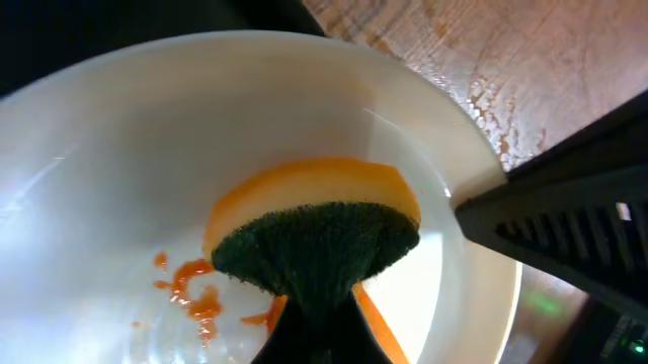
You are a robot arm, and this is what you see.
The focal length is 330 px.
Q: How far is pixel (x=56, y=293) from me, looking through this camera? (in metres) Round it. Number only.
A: 0.09
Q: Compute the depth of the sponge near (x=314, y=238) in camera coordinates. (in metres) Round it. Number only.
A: 0.08
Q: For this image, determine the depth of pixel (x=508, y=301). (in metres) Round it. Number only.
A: 0.14
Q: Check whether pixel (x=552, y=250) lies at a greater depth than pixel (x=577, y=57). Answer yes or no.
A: no
